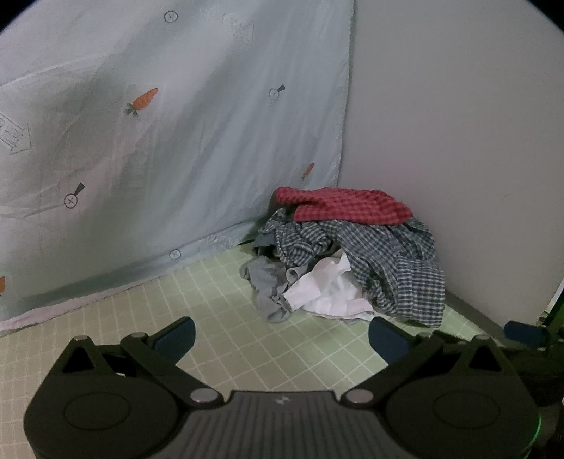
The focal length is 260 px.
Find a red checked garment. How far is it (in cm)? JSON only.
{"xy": [345, 205], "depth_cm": 56.2}
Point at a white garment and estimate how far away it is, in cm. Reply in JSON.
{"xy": [331, 290], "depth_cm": 45.3}
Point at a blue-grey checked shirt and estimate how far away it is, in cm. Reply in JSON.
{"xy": [388, 261], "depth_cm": 43.7}
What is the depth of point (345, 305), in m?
0.45
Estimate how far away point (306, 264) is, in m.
0.49
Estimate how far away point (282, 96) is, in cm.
52.3
